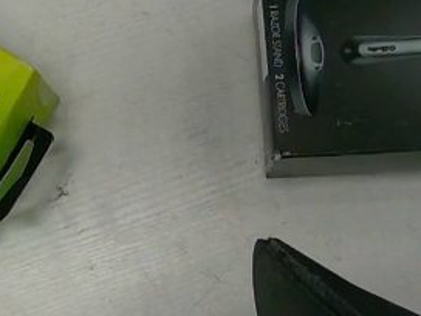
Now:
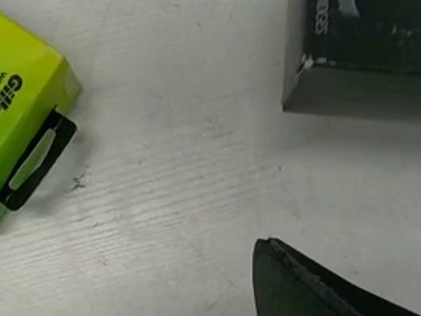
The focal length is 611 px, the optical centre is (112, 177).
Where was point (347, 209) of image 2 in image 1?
[325, 198]
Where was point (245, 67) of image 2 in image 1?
[215, 67]
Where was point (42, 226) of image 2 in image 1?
[29, 237]
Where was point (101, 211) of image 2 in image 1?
[85, 217]
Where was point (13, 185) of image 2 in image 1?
out of view
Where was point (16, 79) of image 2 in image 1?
out of view
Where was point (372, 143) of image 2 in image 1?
hidden
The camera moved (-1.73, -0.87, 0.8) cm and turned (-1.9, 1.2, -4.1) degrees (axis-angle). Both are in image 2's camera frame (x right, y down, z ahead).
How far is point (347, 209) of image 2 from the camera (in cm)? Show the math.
Same point in image 1: (325, 198)
Lens distortion: small
Corrected for the turn = (325, 198) rotated by (1.9, -1.2, 4.1) degrees = (309, 192)
Disparity in x = 309 - 347 = -38 px
Pixels from centre = 309 - 112 = 197 px
Depth = (focal length * move right - pixels from centre * move ahead) / disparity = (611 * (-1.73) - 197 * 0.8) / (-38) = (-1057.03 - 157.6) / (-38) = -1214.63 / (-38) = 32.0 cm
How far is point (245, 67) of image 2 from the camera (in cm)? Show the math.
Same point in image 1: (215, 67)
Lens distortion: small
Corrected for the turn = (215, 67) rotated by (1.9, -1.2, 4.1) degrees = (211, 54)
Disparity in x = 211 - 245 = -34 px
Pixels from centre = 211 - 112 = 99 px
Depth = (focal length * move right - pixels from centre * move ahead) / disparity = (611 * (-1.73) - 99 * 0.8) / (-34) = (-1057.03 - 79.2) / (-34) = -1136.23 / (-34) = 33.4 cm
